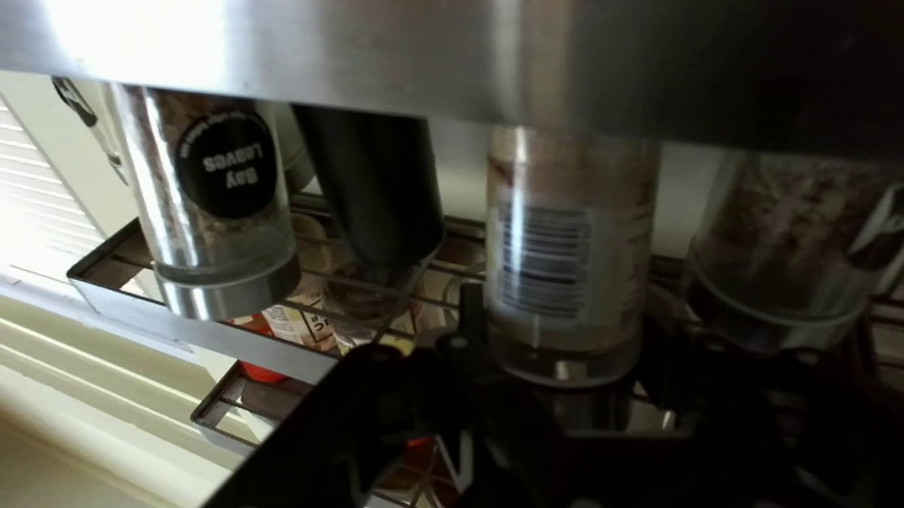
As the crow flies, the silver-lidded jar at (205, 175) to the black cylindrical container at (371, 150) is 45 mm.
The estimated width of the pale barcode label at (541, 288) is 21 mm.
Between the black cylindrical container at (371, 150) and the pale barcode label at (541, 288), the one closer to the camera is the pale barcode label.
